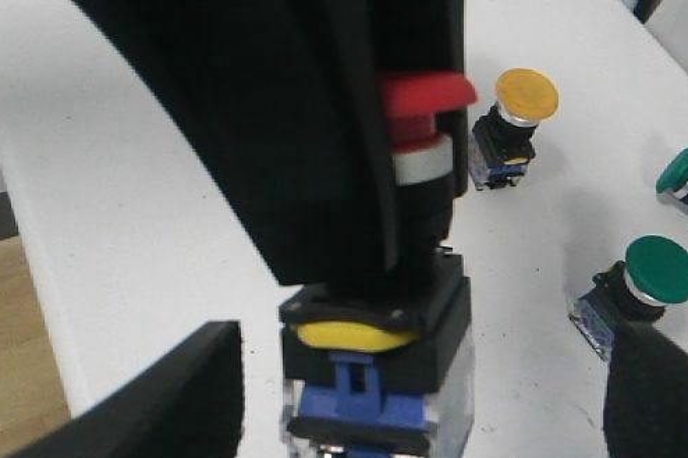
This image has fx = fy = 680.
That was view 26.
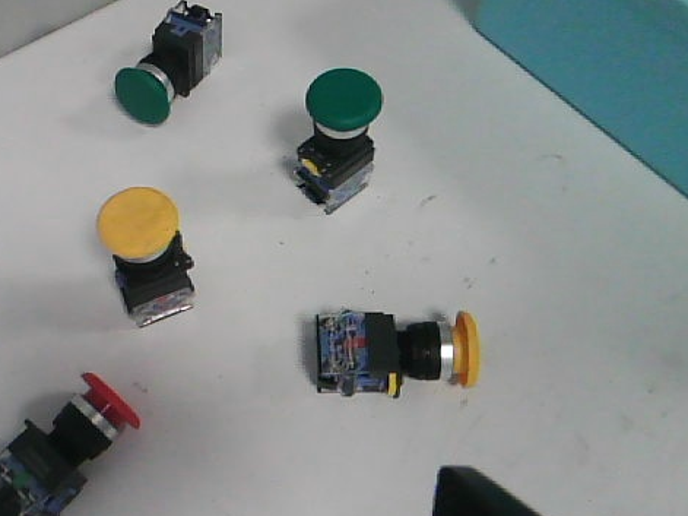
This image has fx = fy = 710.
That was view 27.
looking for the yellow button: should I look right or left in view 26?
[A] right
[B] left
A
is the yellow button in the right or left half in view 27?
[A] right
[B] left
B
